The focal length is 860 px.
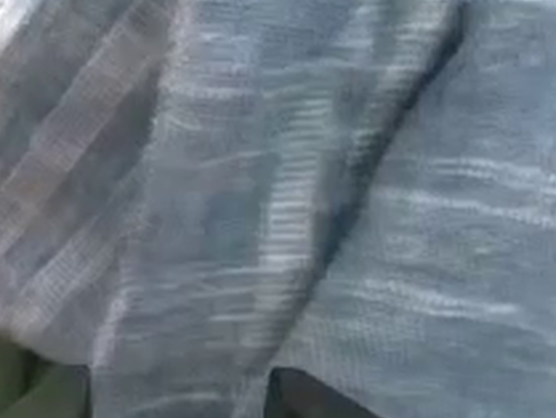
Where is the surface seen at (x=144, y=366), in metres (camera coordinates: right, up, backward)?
(-0.020, -0.023, -0.124)

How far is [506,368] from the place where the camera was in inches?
5.01

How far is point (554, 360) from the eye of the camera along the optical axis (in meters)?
0.129

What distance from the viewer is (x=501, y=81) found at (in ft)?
0.430

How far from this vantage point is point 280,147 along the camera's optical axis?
127 millimetres

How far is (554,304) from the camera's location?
0.424 ft

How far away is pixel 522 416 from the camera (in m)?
0.128

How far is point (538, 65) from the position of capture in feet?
0.431

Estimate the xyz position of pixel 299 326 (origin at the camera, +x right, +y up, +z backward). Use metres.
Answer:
(0.002, -0.017, -0.127)

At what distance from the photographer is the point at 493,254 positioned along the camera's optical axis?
0.417 ft

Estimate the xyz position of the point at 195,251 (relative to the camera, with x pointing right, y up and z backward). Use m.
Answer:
(-0.012, -0.006, -0.125)

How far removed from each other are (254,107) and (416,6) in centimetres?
2.6

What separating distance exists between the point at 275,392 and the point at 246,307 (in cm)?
2.4

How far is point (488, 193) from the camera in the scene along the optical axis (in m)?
0.128
